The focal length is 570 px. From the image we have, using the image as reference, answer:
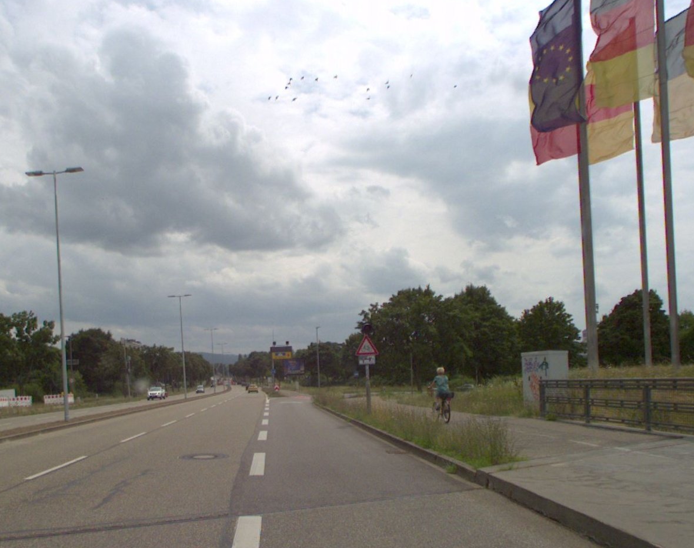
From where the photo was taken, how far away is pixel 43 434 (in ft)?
54.2

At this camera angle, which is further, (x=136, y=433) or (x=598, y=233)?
(x=598, y=233)

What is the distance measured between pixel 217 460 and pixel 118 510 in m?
4.48

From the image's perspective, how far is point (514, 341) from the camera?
7570 centimetres

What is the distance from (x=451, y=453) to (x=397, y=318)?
5839 centimetres

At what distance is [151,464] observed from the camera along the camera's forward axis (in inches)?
391

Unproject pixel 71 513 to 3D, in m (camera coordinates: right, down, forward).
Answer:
(-3.24, 2.75, 5.93)

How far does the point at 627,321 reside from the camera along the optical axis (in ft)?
266

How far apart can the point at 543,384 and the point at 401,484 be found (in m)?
9.69

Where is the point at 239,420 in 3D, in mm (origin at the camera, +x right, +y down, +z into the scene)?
(-4495, 5939, 22688)

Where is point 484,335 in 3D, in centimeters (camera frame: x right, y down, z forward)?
(1696, 823, 7851)

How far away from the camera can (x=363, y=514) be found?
6.36m

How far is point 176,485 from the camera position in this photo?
25.2 feet

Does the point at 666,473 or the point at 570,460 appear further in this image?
the point at 570,460

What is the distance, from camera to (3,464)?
392 inches

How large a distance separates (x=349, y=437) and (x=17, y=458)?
8577mm

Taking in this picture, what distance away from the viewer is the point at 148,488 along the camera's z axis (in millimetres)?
7584

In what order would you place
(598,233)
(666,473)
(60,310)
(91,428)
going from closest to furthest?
(666,473) → (91,428) → (60,310) → (598,233)

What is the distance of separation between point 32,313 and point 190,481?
66.3m

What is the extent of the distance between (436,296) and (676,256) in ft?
155

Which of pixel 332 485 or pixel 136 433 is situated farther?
pixel 136 433

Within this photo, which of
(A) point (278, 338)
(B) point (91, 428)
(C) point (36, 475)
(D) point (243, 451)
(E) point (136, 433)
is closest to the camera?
(C) point (36, 475)

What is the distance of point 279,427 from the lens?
63.1 ft
